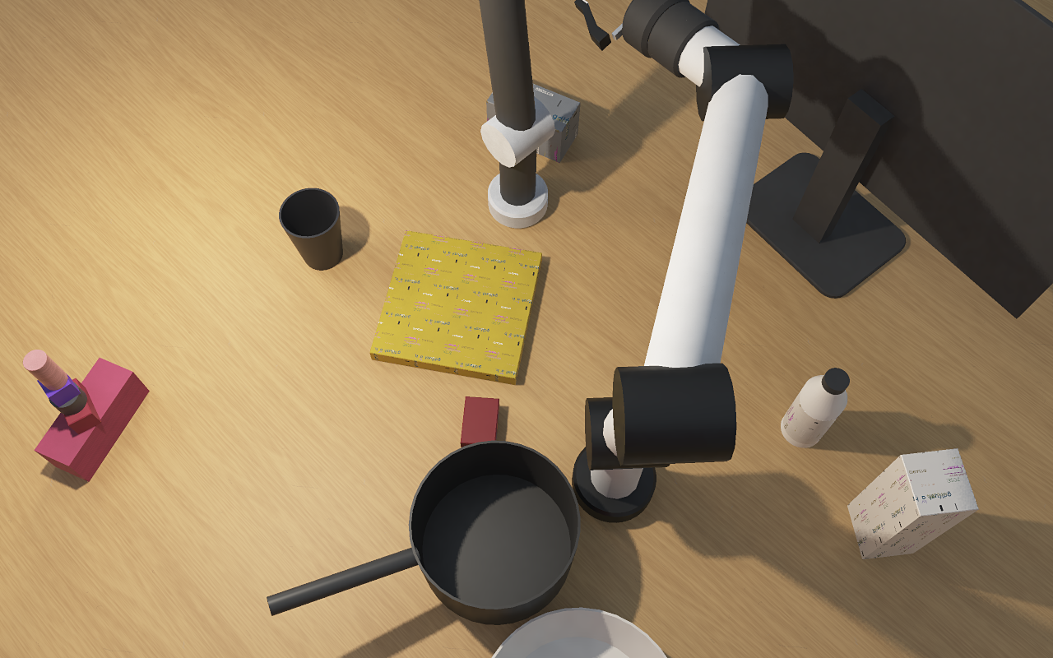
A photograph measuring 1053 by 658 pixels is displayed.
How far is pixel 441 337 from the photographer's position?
1.319m

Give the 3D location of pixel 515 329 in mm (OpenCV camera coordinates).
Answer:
(-15, 1, 1326)

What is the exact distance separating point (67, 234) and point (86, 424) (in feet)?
1.202

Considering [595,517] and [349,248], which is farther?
[349,248]

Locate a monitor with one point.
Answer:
(911, 137)

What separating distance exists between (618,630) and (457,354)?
420mm

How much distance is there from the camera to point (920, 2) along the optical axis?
1.051 metres

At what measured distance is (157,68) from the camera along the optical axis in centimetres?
156.7

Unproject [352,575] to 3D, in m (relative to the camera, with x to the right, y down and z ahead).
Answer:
(-0.195, 0.276, 1.066)

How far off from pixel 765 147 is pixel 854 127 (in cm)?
29.8

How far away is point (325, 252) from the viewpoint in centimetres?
134.4

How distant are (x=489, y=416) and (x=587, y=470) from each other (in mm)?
150

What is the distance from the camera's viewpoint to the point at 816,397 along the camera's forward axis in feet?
3.827

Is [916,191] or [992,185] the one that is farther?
[916,191]

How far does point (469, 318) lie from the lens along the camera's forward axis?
1.333 metres

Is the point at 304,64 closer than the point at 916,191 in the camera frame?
No

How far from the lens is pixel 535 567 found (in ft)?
3.922

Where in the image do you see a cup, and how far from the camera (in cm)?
[312, 220], 138.2 cm

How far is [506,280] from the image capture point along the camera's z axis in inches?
53.62
